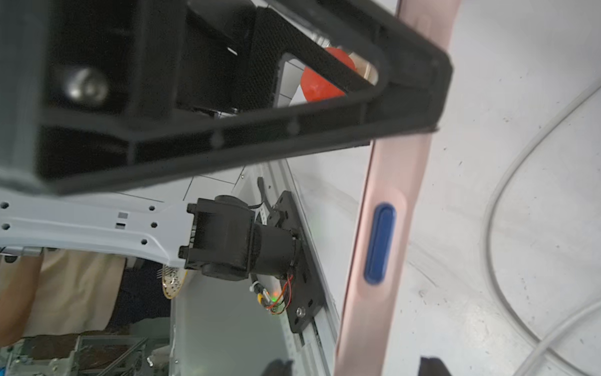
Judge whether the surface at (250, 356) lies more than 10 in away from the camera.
Yes

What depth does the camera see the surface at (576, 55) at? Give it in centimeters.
21.7 cm or so.

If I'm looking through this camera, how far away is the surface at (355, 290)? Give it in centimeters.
It's roughly 8.9 cm from the lens.

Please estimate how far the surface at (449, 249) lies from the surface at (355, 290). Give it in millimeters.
That's roughly 220 mm.

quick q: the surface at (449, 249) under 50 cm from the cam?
Yes

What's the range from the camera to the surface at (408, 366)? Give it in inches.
It's about 11.3 in away.

